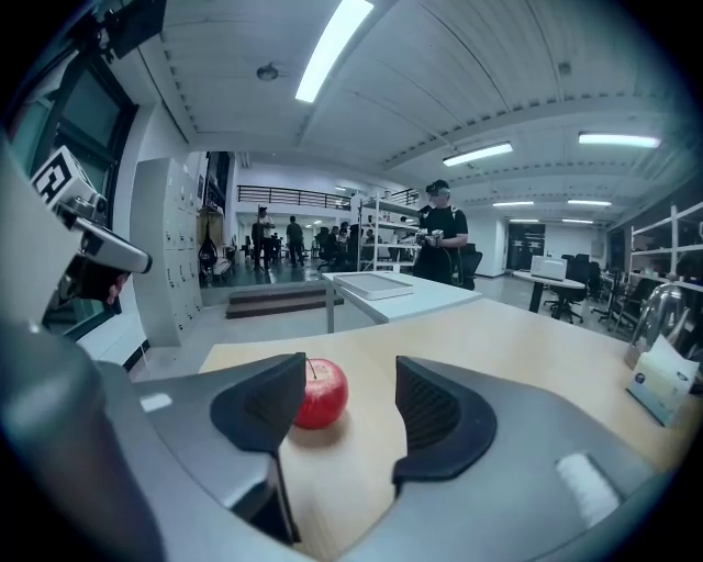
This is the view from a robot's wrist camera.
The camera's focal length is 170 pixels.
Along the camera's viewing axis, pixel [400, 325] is 43.2 cm out.
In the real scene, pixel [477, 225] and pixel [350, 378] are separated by 641.8 cm, point to point.
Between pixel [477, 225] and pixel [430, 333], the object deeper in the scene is pixel [477, 225].
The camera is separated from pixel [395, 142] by 241.0 cm.
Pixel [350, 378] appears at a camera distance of 24.9 cm.
